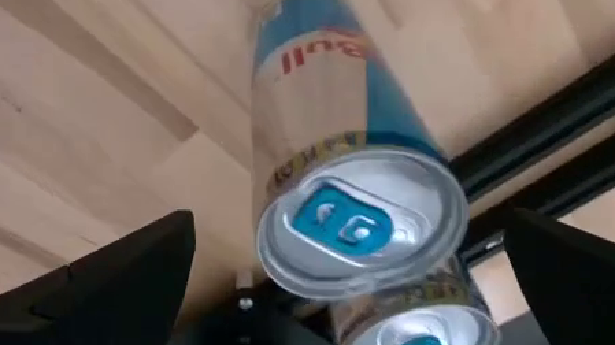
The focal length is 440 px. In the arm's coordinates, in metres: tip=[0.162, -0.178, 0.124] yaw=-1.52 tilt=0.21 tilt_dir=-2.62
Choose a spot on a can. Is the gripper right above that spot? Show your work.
Can: pixel (415, 330)
Spot straight below the gripper: (356, 224)
Error right in the picture ~ 0.021 m
Error up in the picture ~ -0.045 m
Picture right, in the arm's axes = (cos(yaw), sin(yaw)) = (cos(-1.52), sin(-1.52)) = (0.051, -0.999)
Picture up, in the arm's axes = (-sin(yaw), cos(yaw)) = (0.999, 0.051)
Move = error right * picture right + error up * picture up = 0.021 * (0.051, -0.999) + (-0.045) * (0.999, 0.051) = (-0.044, -0.023) m
Goal = tip + move = (0.162, -0.178) + (-0.044, -0.023) = (0.118, -0.201) m
Length of the move = sqrt((-0.044)**2 + (-0.023)**2) = 0.050 m
Lined up (within 0.02 m)? 0.050 >= 0.02, so no
